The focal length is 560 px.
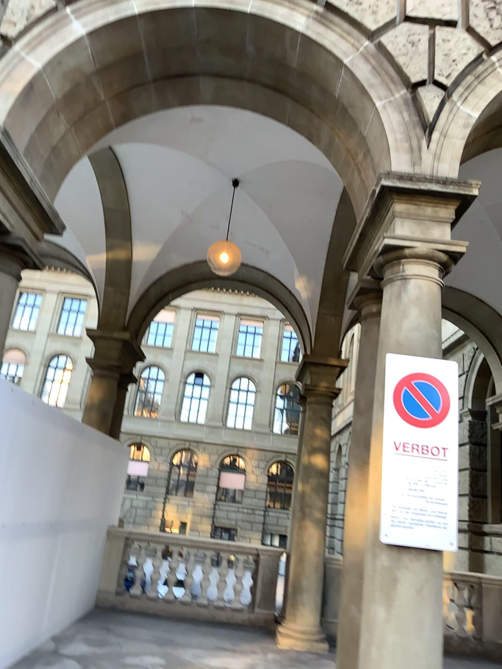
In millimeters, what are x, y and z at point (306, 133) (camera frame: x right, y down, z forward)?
(483, -1680, 4809)

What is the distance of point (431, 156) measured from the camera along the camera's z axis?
3.55 metres

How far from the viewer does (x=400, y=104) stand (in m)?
3.69

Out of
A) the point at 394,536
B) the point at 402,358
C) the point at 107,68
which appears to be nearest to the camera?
the point at 394,536

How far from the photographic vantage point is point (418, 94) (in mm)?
3697

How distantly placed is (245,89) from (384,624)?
160 inches

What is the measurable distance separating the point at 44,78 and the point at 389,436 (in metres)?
3.33

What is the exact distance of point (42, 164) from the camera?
438 cm

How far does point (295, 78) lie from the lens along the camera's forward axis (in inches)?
172

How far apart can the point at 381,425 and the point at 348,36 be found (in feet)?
8.72

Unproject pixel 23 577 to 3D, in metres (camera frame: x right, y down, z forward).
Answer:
(-1.79, 1.98, 4.40)

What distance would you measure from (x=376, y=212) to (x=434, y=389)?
4.53 ft

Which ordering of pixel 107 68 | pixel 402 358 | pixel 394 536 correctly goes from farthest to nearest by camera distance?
pixel 107 68
pixel 402 358
pixel 394 536

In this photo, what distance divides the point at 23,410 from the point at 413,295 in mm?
3012

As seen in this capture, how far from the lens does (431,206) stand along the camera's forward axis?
346cm

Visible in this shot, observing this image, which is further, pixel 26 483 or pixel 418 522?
pixel 26 483

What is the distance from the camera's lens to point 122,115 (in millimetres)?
4848

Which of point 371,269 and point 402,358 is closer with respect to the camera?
point 402,358

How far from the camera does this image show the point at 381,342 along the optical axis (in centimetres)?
353

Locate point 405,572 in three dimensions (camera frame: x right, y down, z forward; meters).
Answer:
(0.78, 1.23, 2.78)

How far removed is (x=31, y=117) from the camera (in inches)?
154

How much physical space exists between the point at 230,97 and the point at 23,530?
3988 millimetres
